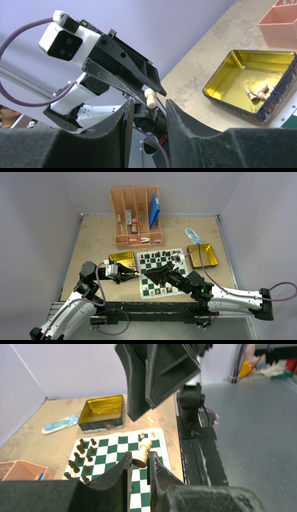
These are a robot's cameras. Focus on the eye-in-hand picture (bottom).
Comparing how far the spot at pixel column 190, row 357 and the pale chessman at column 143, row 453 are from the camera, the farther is the spot at pixel column 190, row 357.
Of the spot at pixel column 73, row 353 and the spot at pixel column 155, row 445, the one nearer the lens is the spot at pixel column 155, row 445.
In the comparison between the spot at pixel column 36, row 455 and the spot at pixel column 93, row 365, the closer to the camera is the spot at pixel column 36, row 455.
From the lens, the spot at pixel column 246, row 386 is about 70.9 centimetres away.
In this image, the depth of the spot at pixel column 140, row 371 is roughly 19.5 centimetres.
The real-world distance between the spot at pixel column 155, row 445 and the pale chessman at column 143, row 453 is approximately 38.4 centimetres.
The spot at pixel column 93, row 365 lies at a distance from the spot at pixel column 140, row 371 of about 66.5 centimetres.
